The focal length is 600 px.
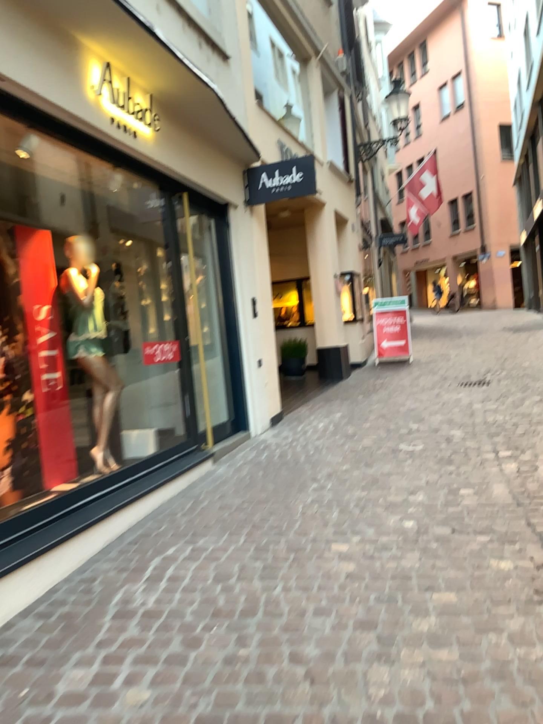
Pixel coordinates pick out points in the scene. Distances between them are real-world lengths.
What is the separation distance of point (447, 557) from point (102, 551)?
179 cm

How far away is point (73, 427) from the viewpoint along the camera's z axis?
14.4 ft

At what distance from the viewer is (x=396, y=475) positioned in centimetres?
429

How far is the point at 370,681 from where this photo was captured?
2049 mm

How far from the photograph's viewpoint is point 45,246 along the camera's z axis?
164 inches

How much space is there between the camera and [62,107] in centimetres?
328

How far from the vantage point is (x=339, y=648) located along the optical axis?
2254 millimetres

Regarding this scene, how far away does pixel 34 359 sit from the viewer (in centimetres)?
405

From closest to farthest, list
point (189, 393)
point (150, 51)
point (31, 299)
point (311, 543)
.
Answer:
point (311, 543) < point (150, 51) < point (31, 299) < point (189, 393)

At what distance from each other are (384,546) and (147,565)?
1.22 metres

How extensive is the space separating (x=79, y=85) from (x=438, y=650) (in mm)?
3352

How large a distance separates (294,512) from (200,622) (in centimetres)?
130

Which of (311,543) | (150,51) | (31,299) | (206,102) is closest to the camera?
(311,543)

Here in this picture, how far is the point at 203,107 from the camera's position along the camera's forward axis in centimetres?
462

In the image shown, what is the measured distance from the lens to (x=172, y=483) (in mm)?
4395

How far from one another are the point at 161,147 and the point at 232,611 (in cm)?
324

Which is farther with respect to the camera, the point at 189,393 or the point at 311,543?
the point at 189,393

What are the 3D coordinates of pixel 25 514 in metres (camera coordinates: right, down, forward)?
(-1.25, 0.82, 3.09)

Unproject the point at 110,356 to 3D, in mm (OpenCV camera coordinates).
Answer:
(-1202, 17, 4543)

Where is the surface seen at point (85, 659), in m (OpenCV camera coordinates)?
(-0.70, 1.15, 2.29)

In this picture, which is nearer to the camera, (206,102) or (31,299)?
(31,299)

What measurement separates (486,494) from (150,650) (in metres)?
2.32

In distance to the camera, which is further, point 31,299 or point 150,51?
point 31,299
